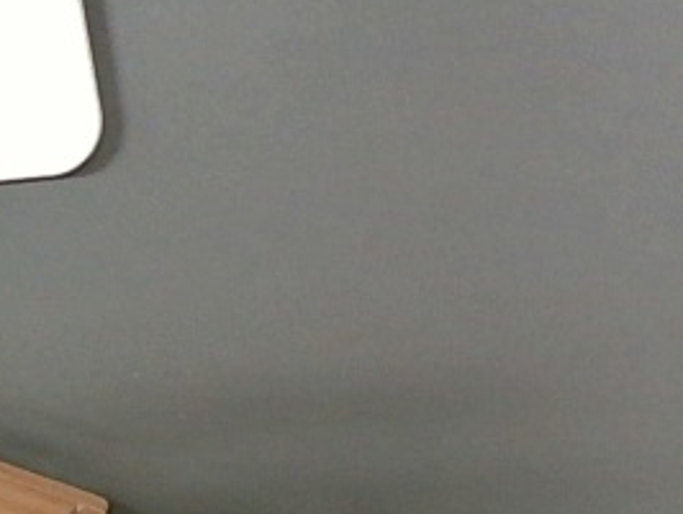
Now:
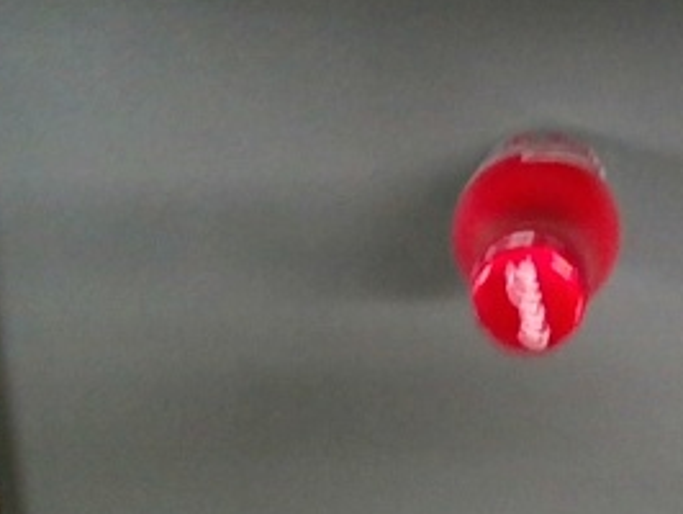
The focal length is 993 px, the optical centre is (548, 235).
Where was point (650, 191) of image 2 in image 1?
out of view
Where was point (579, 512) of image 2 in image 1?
[534, 77]
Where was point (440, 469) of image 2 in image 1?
[427, 50]
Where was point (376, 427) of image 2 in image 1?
[377, 21]
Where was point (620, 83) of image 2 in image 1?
out of view
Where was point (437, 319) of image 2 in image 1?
out of view
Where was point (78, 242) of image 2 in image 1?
out of view
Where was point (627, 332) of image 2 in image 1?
out of view
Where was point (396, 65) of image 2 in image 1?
out of view
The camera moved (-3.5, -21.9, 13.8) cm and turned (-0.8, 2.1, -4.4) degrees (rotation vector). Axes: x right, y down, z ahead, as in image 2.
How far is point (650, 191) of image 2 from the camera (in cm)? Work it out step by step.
In image 1: out of view, so can't triangulate
Depth: about 40.0 cm
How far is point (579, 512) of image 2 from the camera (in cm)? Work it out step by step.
In image 1: (534, 77)
Lens distortion: small
Without the rotation = (534, 77) rotated by (0.8, -2.1, 4.4) degrees = (510, 61)
Shift in y = 61 - 512 = -451 px
Pixels from centre = 61 - 235 = -174 px
Depth = (focal length * move down - pixels from centre * move ahead) / shift = (993 * (-21.9) - (-174) * 13.8) / (-451) = (-21746.7 - (-2401.2)) / (-451) = -19345.5 / (-451) = 42.9 cm
